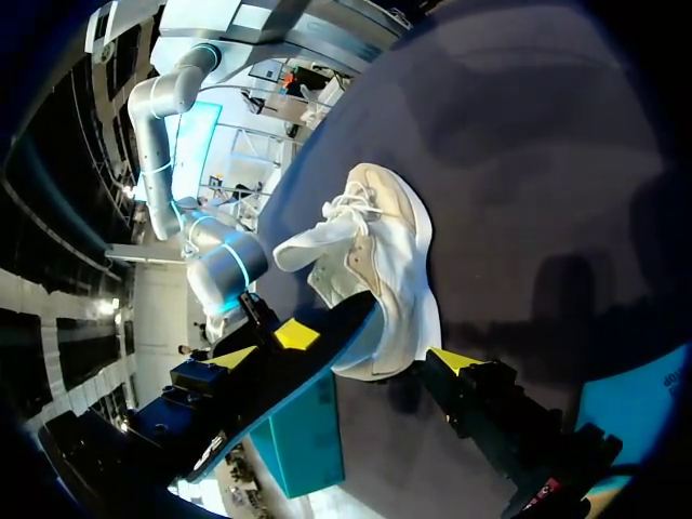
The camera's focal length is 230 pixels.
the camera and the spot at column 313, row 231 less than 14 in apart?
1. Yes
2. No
1

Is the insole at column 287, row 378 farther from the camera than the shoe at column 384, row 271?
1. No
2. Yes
1

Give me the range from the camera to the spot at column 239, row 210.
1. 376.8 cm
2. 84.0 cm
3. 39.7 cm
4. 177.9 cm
1

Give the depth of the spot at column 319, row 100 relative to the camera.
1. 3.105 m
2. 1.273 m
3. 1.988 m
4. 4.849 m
3

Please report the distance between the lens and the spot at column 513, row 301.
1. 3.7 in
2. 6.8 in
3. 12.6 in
2

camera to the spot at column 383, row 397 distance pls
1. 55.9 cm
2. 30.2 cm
2

